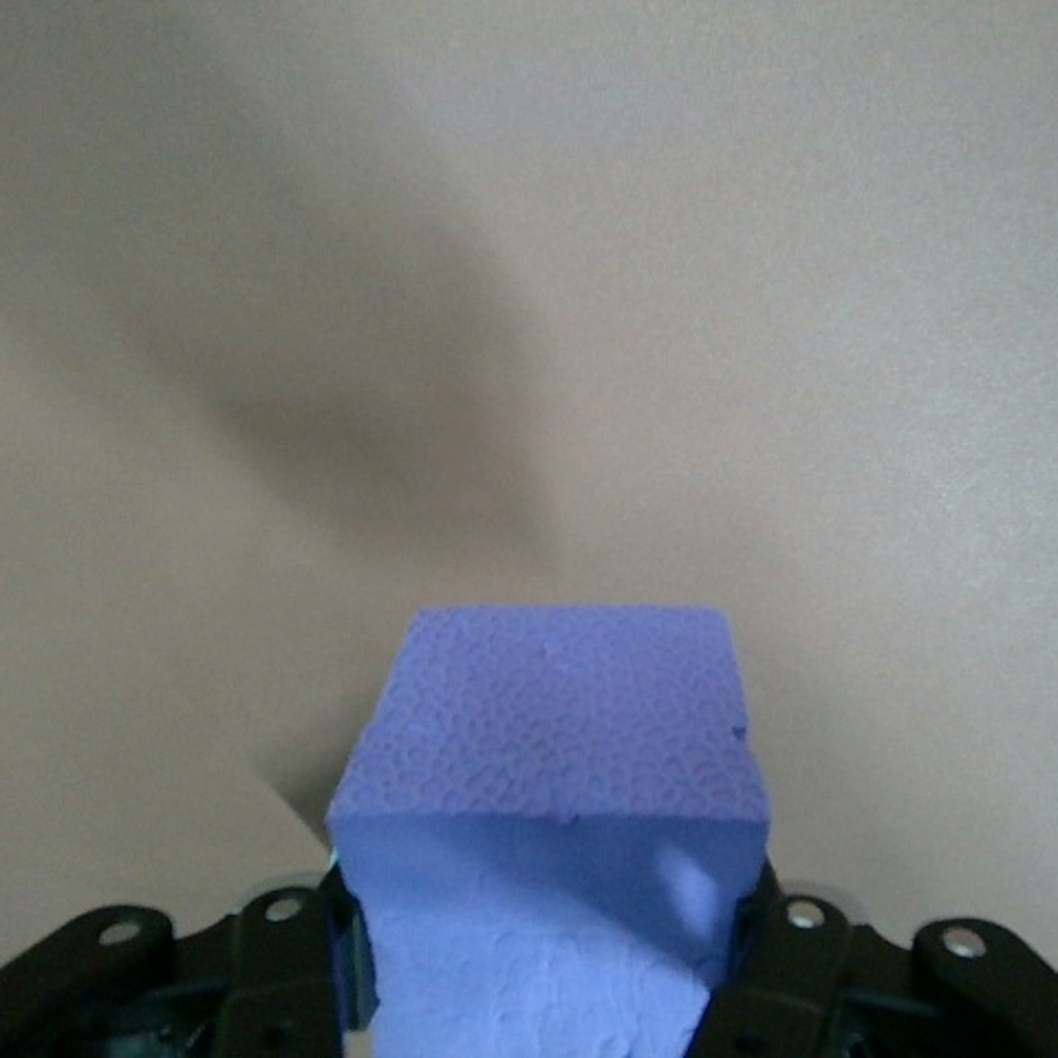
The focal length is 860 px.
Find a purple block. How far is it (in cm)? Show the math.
Pixel: (552, 810)
Edge pixels: (331, 832), (765, 832)
Size in pixels = 765 - 331 = 434 px
True size: about 5.8 cm
Distance = focal length * true size / size in pixels = 860 * 5.8 / 434 = 11.5 cm
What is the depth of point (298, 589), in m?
0.274
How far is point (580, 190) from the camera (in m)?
0.225
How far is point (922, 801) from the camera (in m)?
0.309
